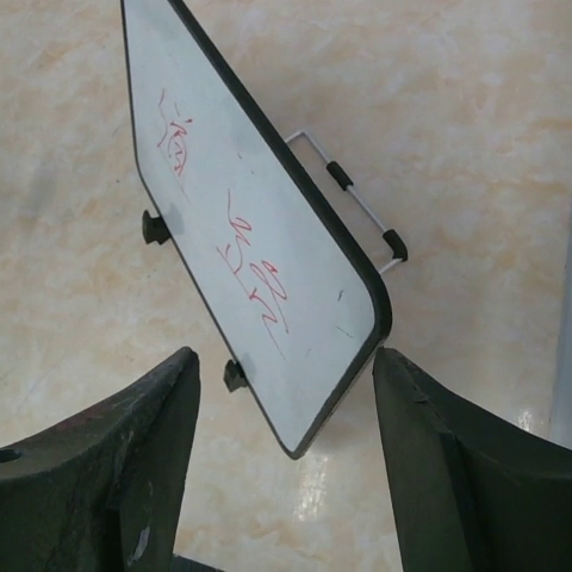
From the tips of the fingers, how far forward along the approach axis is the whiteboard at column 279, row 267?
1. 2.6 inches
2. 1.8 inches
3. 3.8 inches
3

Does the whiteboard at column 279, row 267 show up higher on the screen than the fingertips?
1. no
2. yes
2

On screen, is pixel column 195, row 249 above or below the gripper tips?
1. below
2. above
2

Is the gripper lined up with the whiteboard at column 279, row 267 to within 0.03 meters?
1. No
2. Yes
1

